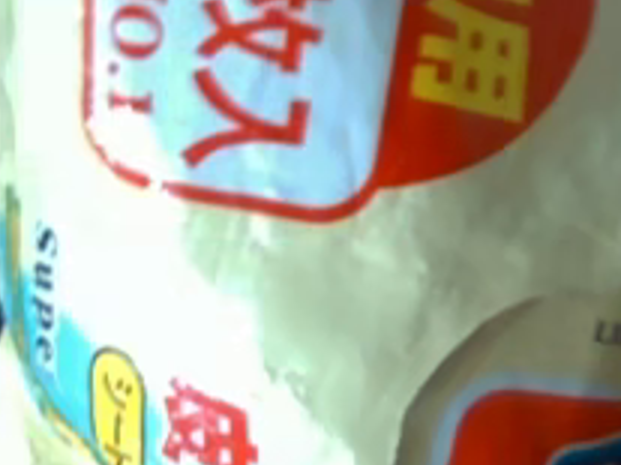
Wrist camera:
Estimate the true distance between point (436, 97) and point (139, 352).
Around 1.3 inches.
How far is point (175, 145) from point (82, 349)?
That's roughly 0.8 inches.
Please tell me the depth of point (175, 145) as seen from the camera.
Close to 3.1 inches.
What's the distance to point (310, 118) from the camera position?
Estimated at 3.0 inches.
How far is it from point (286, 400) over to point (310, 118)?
Close to 0.9 inches.
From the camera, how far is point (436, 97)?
Maybe 3.0 inches.
